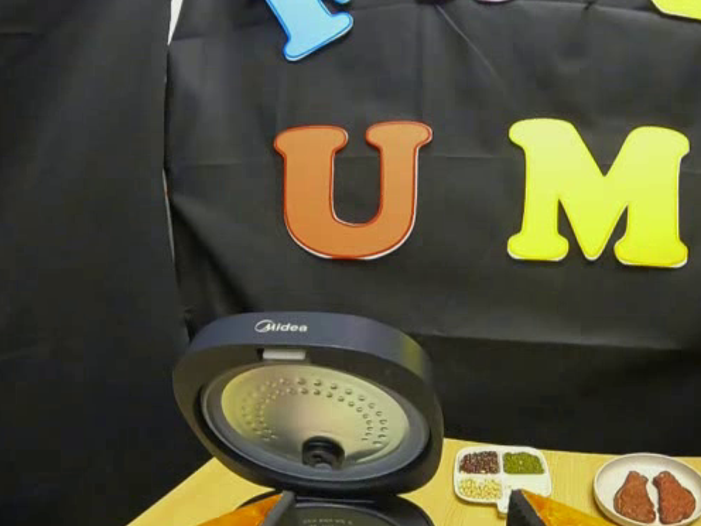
Need to know if the spot at (236, 341) is further from the camera than the spot at (526, 389). (Y/N) Answer: N
Need to know if the spot at (659, 327) is further from the camera than the spot at (139, 99). (Y/N) Answer: N
Please estimate how far the spot at (139, 99) lies from the spot at (659, 327). Answer in meters. Tell me briefly. Answer: Just about 1.189 m.
What's the straight distance from the spot at (509, 296) over to the spot at (623, 419) (meters)? Tell me briefly. Answer: About 0.368 m, straight-line.
Camera-to-spot at (509, 296) range (meters)? Tell me briefly. Answer: Estimated at 0.789 m.
how far is the spot at (382, 130) from the spot at (526, 389) in real life
Answer in meters. Tell me briefly. Answer: ~0.631 m
The spot at (382, 130) — depth (meters)? Tell me briefly. Answer: Around 0.841 m.
I want to know how far the spot at (623, 419) is from the camera. Answer in meters. Tell me briefly. Answer: Close to 0.708 m.
